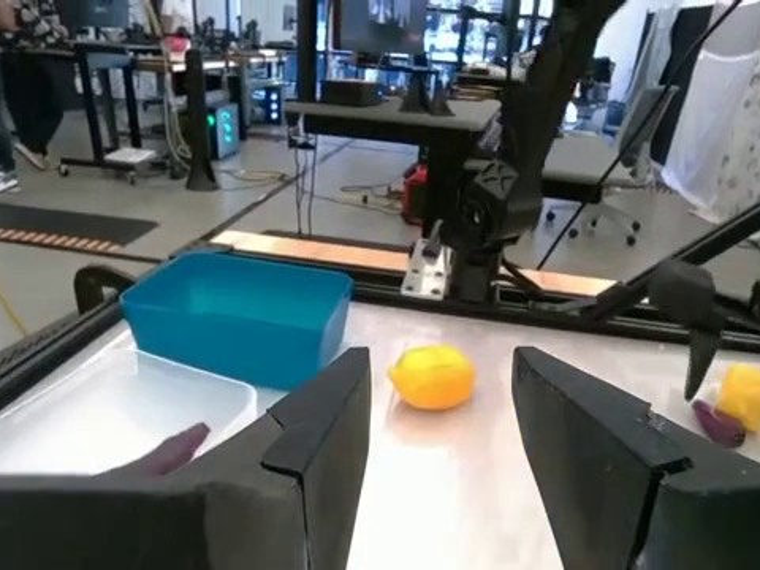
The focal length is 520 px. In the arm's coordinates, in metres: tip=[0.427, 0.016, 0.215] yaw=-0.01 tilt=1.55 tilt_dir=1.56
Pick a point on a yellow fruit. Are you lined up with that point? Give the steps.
Yellow fruit: at (433, 371)
Going straight down, the gripper lands: below the picture
Error right in the picture ~ 0.031 m
Error up in the picture ~ 0.275 m
Picture right, in the arm's axes = (cos(yaw), sin(yaw)) = (cos(-0.01), sin(-0.01)) = (1.000, -0.010)
Picture up, in the arm's axes = (-sin(yaw), cos(yaw)) = (0.010, 1.000)
Move = error right * picture right + error up * picture up = 0.031 * (1.000, -0.010) + 0.275 * (0.010, 1.000) = (0.034, 0.275) m
Target = tip + move = (0.427, 0.016) + (0.034, 0.275) = (0.461, 0.291) m
Length of the move = sqrt(0.034**2 + 0.275**2) = 0.277 m
Lined up (within 0.02 m)? 0.277 >= 0.02, so no
